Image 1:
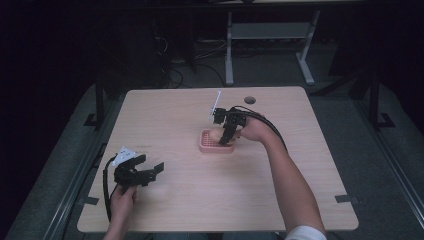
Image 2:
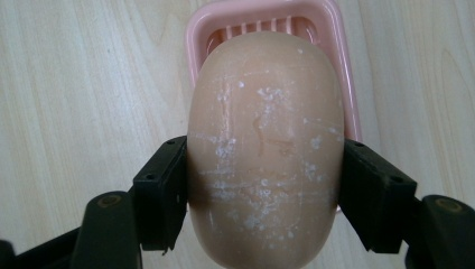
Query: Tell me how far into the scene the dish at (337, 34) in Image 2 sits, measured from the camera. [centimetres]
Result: 12.3 cm
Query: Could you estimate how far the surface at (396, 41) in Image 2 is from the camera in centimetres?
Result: 15.7 cm
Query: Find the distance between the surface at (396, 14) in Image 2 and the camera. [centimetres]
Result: 15.6 cm
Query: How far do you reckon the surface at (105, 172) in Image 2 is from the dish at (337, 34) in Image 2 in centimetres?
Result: 16.2 cm
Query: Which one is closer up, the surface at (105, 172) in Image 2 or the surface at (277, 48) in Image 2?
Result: the surface at (277, 48) in Image 2
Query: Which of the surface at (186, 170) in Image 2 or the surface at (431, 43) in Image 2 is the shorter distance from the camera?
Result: the surface at (186, 170) in Image 2
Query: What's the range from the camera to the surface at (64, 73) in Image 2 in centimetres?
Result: 15.7 cm
